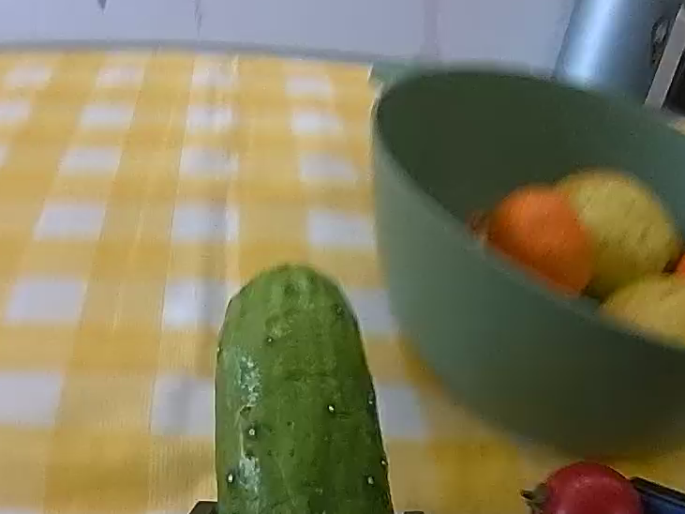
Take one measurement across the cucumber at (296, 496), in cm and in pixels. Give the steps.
Physical size ≈ 3.5 cm
Opposite edges: (216, 506), (389, 485)
Size in pixels = √((389 − 216)² + (506 − 485)²) = 174 px
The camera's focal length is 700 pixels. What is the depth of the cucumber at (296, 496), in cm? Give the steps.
Depth = focal length × physical size / size in pixels = 700 × 3.5 / 174 = 14.1 cm
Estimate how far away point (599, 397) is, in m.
0.194
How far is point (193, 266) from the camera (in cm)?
28.8
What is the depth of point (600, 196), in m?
0.268
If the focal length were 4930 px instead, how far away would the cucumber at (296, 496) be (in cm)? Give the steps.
Depth = focal length × physical size / size in pixels = 4930 × 3.5 / 174 = 99.2 cm
